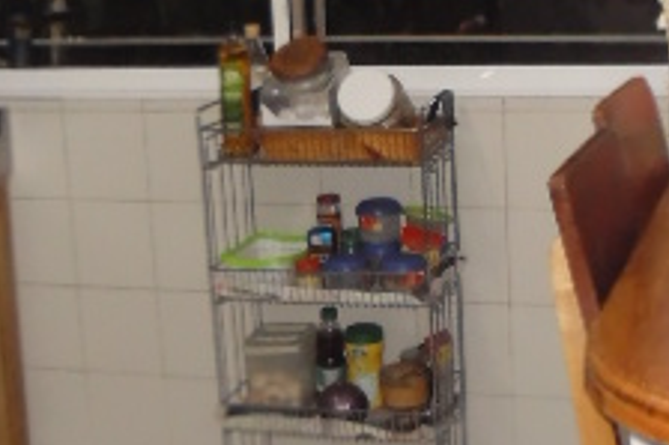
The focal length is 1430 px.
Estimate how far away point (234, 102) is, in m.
2.911
